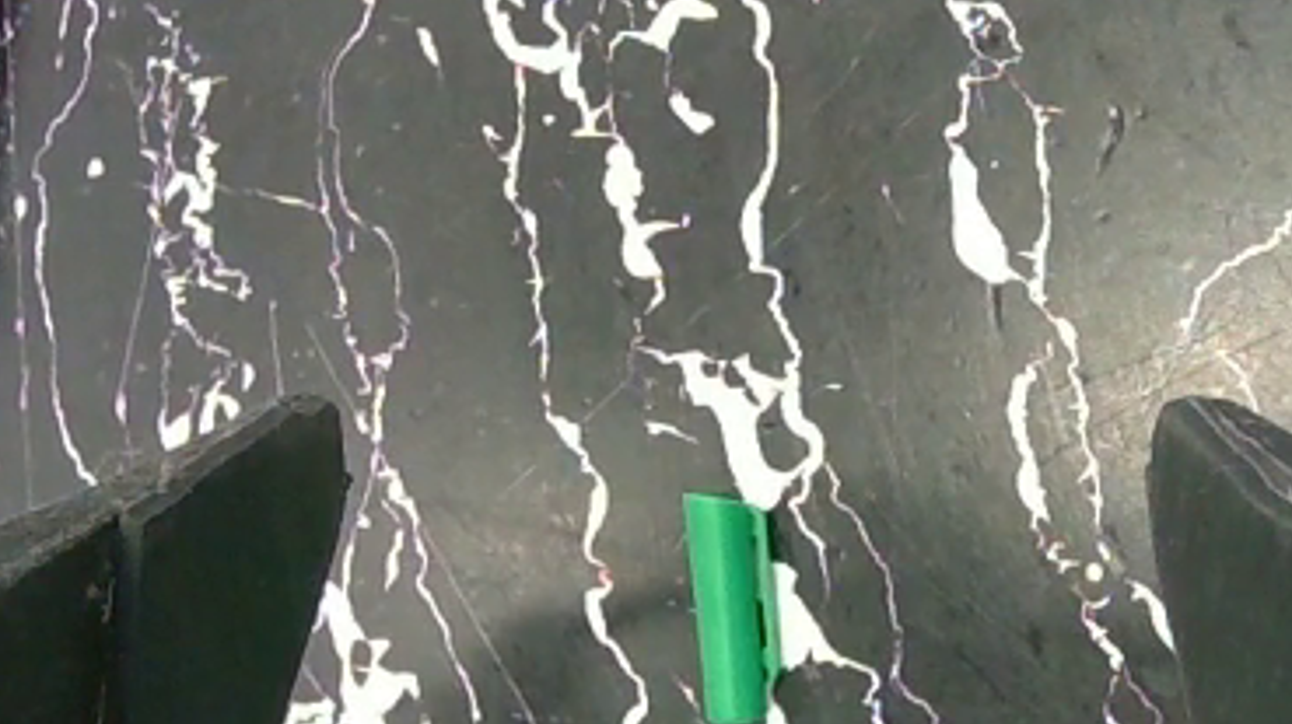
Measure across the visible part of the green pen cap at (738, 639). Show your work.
Real span ≈ 3.9 cm
Edges: (724, 498), (747, 720)
Span in pixels = √((747 - 724)² + (720 - 498)²) = 223 px
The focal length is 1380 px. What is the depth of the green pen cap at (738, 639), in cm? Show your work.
Distance = focal length · real span / span in pixels = 1380 · 3.9 / 223 = 24.1 cm
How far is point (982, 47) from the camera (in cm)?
25.4
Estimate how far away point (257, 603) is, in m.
0.12
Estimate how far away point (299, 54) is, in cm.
31.8
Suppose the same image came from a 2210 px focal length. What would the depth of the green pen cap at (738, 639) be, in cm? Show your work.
Distance = focal length · real span / span in pixels = 2210 · 3.9 / 223 = 38.7 cm
